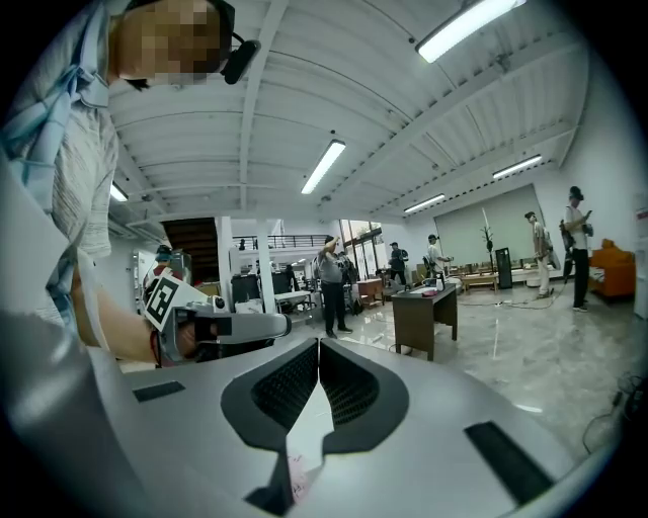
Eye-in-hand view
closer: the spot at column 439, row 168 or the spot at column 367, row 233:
the spot at column 439, row 168
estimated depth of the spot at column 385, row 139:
1.77 m
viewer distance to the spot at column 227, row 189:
2.41 m
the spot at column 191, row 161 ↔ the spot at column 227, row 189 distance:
0.89 m
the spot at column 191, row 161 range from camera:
1.53 m
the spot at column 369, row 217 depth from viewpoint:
4.47 m
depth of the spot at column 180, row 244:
2.92 m
